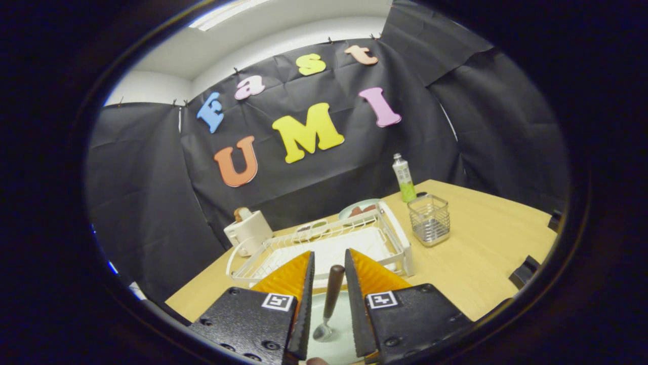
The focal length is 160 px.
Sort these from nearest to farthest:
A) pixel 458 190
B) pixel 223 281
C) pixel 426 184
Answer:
pixel 223 281
pixel 458 190
pixel 426 184

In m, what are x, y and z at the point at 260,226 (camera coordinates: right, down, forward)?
(-0.297, 0.202, 0.647)

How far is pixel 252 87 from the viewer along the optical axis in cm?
81.3

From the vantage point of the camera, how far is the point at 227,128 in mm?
856

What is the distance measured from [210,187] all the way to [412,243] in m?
1.134

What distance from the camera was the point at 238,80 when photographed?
2.608 ft

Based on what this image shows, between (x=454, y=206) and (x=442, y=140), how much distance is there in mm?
654

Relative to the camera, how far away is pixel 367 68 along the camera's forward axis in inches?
31.30

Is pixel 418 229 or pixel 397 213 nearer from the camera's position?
pixel 418 229

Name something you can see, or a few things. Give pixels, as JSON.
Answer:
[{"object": "pale plate", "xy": [338, 338]}, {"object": "spoon", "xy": [329, 303]}, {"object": "dish rack", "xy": [389, 238]}]

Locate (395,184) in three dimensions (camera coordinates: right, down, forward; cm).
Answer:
(38.3, -1.3, 88.9)

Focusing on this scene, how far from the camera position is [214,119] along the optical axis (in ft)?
2.727

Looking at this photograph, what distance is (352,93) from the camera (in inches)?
32.89

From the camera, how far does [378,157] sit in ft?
2.889

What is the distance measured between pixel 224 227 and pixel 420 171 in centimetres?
134.9

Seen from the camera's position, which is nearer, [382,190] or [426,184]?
[426,184]

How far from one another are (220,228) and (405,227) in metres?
1.100

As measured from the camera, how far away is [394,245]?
0.339m
